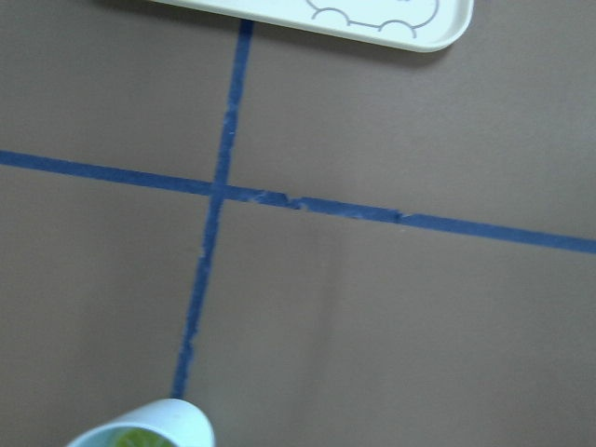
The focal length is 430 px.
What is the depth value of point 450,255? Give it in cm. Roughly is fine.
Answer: 30 cm
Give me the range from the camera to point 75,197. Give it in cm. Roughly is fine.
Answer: 30 cm
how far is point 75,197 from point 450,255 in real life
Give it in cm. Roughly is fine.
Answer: 26 cm
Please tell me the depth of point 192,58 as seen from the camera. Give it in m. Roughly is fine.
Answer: 0.31 m
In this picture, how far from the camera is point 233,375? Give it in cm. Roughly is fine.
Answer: 29 cm
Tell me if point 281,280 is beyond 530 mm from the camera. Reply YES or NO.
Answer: NO
